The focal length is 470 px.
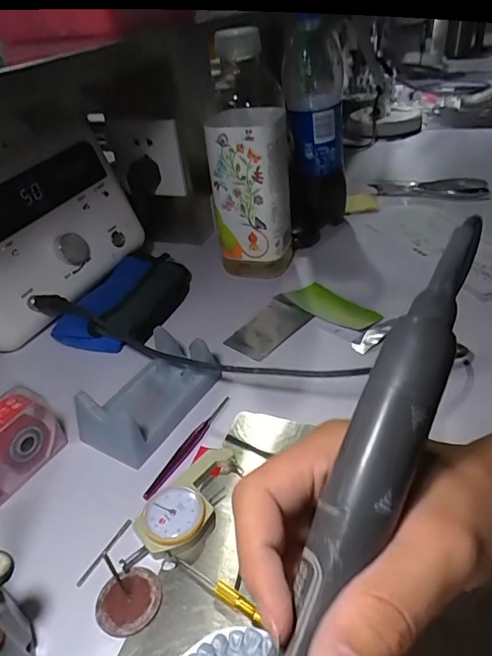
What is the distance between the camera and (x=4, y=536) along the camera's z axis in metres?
0.287

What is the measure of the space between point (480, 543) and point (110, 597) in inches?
7.70

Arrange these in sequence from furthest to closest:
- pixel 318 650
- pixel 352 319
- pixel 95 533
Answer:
pixel 352 319, pixel 95 533, pixel 318 650

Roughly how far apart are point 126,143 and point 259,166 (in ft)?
0.637

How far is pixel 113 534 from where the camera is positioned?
28.7 centimetres

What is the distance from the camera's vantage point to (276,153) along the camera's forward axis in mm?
456

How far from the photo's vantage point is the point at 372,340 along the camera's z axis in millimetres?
411

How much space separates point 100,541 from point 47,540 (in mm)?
33

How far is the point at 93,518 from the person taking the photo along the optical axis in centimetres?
29.7

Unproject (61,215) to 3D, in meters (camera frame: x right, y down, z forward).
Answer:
(-0.187, -0.114, 0.475)

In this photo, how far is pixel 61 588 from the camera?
0.262m

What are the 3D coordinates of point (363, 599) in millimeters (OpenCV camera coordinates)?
(35, 82, 141)

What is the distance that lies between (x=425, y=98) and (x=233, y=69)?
1.506 metres

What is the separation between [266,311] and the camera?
47.0cm

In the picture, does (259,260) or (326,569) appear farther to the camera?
(259,260)

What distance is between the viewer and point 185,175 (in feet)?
1.865

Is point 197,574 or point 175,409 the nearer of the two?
point 197,574

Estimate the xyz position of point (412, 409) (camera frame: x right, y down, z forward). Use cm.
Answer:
(5.8, 2.8, 16.2)

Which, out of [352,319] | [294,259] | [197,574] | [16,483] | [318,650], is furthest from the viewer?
[294,259]

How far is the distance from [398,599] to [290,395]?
234 mm

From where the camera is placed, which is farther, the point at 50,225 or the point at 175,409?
the point at 50,225

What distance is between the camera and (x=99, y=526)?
292 mm

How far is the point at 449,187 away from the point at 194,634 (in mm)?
691
